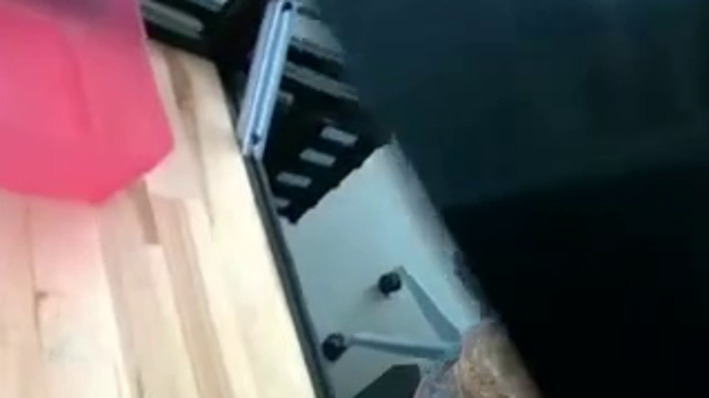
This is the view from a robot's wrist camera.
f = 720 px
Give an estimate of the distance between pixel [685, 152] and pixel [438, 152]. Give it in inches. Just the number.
0.8
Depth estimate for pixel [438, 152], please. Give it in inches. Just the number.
2.2
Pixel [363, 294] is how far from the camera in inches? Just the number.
81.6
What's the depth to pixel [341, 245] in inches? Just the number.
84.7
